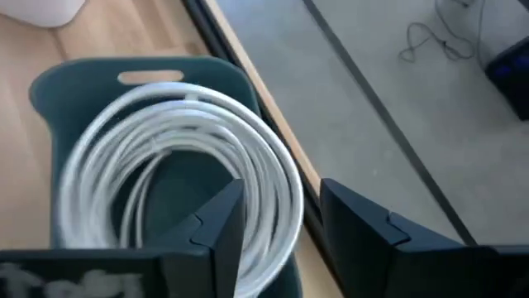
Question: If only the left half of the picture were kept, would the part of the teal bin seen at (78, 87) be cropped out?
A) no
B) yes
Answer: A) no

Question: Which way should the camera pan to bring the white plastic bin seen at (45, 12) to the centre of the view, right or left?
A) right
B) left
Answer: B) left

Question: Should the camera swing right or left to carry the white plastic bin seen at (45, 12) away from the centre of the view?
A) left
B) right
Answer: B) right

